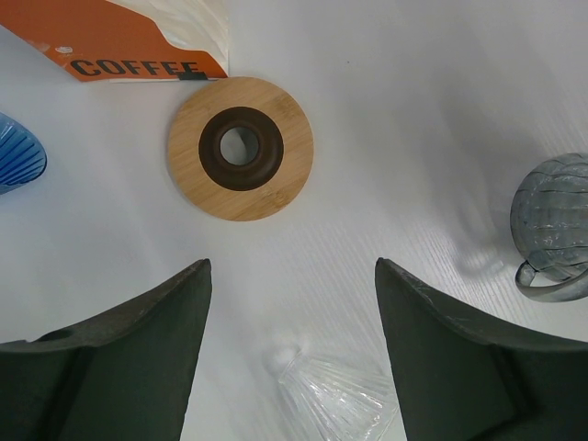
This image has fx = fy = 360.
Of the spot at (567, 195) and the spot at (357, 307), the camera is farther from the spot at (357, 307).
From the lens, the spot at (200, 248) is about 30.2 centimetres away.
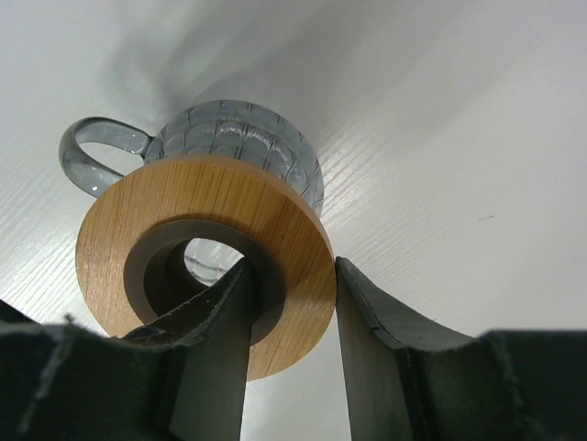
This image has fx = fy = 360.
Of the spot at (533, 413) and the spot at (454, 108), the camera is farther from the spot at (454, 108).
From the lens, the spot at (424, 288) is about 27.4 centimetres away.
